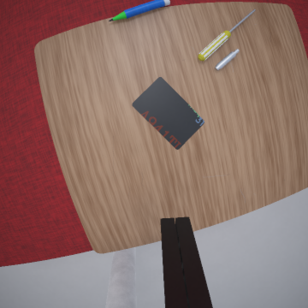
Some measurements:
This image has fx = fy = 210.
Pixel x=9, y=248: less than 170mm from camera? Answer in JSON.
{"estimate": false}
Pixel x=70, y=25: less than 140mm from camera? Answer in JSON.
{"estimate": false}
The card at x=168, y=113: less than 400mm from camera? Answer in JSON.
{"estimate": true}
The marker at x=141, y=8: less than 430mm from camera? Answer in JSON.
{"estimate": true}
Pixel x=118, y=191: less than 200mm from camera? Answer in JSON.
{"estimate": false}
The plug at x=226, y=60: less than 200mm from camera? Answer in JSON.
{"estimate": false}
